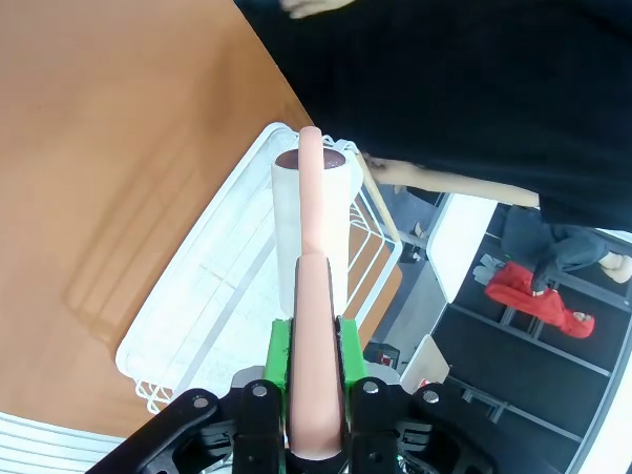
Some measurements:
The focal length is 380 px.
The Euclidean distance from the surface at (x=417, y=301) to the table at (x=103, y=120) measures 4.1 m.
Relative to the camera, the table at (x=103, y=120) sits at a depth of 0.4 m.
Relative to the camera, the surface at (x=448, y=336) is deeper than the surface at (x=267, y=95) by 4.3 m.
The vector from the surface at (x=448, y=336) to the surface at (x=528, y=266) has a length of 2.9 m.
